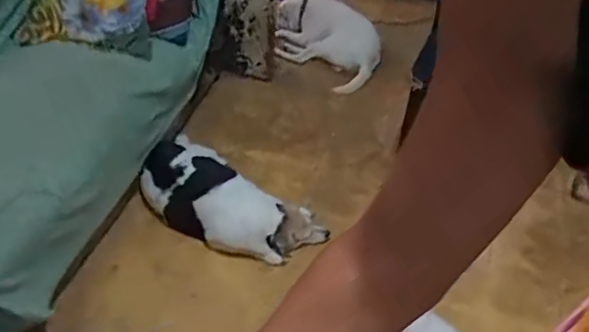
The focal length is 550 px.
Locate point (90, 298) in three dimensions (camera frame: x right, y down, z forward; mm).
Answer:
(-538, 349, 1431)

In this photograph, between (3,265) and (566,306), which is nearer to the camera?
(3,265)

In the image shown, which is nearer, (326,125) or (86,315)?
(86,315)

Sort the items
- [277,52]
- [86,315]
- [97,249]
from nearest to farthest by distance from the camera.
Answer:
[86,315] < [97,249] < [277,52]

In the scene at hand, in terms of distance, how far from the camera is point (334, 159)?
1916 millimetres

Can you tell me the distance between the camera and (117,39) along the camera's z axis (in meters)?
1.610

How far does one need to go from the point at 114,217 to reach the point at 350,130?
0.924 metres

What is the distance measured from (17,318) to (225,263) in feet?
1.888

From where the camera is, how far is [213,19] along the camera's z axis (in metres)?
1.903

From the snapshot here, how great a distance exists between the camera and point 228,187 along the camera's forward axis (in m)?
1.648

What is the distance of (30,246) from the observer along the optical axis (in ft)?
4.213

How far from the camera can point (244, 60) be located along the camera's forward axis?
2210mm

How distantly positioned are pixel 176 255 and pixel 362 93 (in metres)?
1.063

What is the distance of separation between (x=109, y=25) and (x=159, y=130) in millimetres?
349

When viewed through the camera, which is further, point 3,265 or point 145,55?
point 145,55

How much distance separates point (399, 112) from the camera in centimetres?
222.3

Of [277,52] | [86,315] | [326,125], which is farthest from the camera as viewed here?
[277,52]

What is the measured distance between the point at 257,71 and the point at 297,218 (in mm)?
939

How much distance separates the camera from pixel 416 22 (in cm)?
269.9

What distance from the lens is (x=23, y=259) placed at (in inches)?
49.83

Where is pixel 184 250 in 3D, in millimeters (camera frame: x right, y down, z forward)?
(-328, 254, 1633)

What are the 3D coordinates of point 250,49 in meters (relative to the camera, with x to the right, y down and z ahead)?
(-0.175, -0.455, 2.159)

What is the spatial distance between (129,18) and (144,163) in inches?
17.32
